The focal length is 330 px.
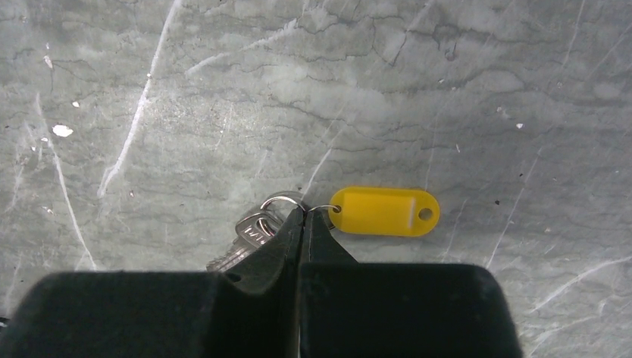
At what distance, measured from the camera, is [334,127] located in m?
0.133

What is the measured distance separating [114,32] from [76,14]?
0.014 m

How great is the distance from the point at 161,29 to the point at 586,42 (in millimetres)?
152

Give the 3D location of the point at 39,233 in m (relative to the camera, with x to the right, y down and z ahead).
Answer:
(-0.141, 0.028, 0.168)

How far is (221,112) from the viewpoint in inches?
5.22

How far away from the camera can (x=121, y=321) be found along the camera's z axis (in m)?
0.031

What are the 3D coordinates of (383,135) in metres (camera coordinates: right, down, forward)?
(0.027, -0.018, 0.133)

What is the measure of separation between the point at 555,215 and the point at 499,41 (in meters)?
0.085

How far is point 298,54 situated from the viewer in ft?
0.396

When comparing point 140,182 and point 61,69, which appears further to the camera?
point 140,182

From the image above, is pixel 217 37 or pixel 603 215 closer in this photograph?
pixel 217 37

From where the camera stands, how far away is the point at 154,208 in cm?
15.6

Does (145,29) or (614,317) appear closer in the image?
(145,29)

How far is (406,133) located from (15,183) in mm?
180

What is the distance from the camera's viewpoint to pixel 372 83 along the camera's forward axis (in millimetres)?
124

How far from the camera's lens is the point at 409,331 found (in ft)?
0.097

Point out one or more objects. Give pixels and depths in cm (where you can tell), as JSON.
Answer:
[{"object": "yellow tag", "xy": [383, 211], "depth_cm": 14.5}, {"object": "small split ring", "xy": [281, 201]}]

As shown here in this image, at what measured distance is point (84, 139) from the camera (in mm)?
142
